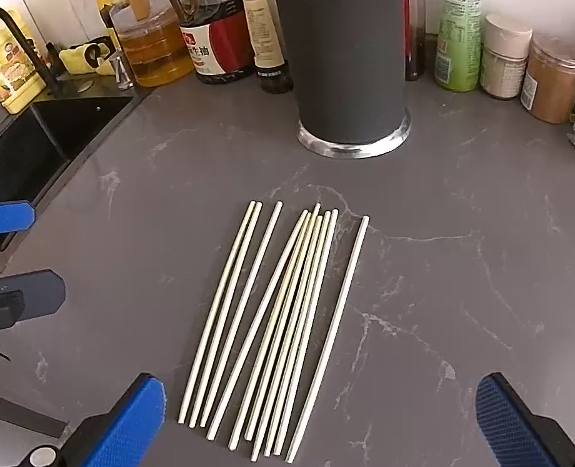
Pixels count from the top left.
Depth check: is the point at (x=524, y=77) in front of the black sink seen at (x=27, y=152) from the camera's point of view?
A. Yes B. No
A.
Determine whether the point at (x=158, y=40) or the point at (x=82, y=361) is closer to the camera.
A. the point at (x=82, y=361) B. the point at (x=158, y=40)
A.
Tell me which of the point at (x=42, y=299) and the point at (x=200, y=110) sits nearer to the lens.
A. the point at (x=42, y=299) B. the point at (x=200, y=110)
A.
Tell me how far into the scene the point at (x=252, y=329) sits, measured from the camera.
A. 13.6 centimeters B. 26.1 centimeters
B.
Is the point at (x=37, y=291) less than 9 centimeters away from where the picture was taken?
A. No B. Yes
A.
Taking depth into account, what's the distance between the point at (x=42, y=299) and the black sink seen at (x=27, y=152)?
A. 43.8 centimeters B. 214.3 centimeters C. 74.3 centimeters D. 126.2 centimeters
C.
